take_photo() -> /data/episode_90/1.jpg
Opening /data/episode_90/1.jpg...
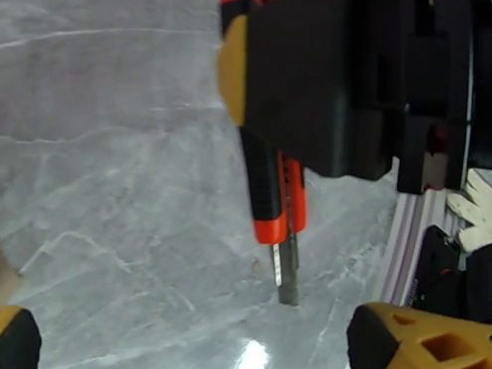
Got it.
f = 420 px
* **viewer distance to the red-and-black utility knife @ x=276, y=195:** 15.7 centimetres
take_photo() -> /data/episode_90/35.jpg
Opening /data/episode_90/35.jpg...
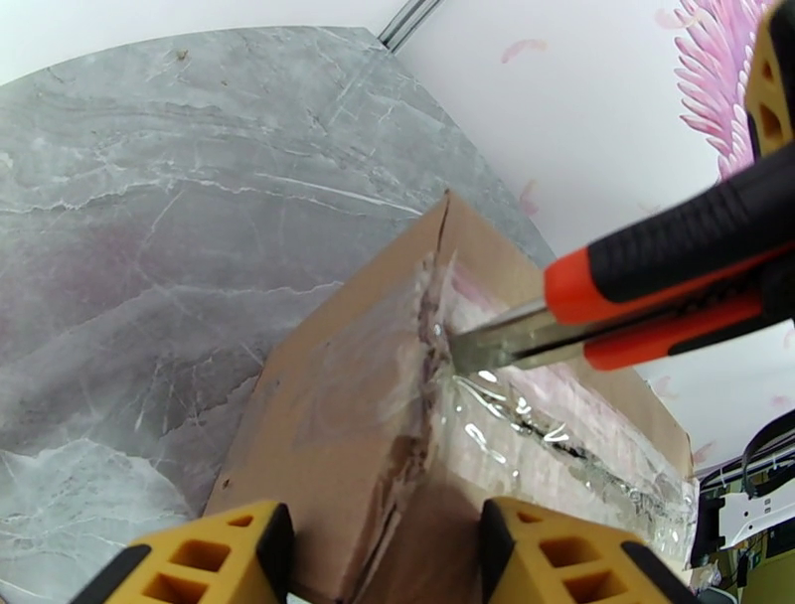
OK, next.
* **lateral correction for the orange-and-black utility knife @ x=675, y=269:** right 4.3 centimetres
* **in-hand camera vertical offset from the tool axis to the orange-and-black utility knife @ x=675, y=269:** up 6.6 centimetres
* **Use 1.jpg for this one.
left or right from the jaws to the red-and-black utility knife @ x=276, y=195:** right
